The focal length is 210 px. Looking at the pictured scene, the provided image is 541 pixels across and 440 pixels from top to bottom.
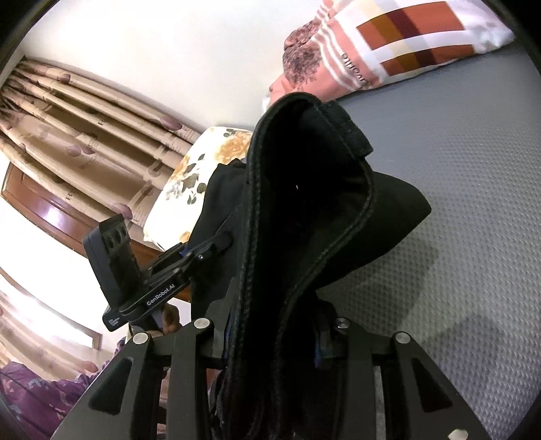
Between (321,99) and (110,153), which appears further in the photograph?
(110,153)

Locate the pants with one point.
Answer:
[304,203]

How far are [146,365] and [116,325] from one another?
0.177 m

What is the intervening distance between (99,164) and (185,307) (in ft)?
3.334

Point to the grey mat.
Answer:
(456,190)

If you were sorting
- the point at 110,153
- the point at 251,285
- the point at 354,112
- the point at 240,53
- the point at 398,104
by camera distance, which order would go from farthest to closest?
the point at 110,153 → the point at 240,53 → the point at 354,112 → the point at 398,104 → the point at 251,285

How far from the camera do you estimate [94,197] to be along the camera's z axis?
2.647 feet

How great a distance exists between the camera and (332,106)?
0.070 meters

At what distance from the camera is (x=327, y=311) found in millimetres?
86

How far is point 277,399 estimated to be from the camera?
6.2cm

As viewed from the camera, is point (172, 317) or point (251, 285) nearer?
point (251, 285)

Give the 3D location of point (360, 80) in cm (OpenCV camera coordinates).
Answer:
(15.6, -25.1, 26.0)

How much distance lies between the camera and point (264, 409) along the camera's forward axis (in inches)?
2.38

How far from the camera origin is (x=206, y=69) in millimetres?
582

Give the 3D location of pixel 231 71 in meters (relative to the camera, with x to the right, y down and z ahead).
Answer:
(-0.133, -0.557, 0.574)

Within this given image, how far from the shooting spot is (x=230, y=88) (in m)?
0.668

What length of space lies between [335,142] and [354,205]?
0.026 meters

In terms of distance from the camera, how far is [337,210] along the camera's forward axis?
0.080 meters

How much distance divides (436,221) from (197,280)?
254 mm
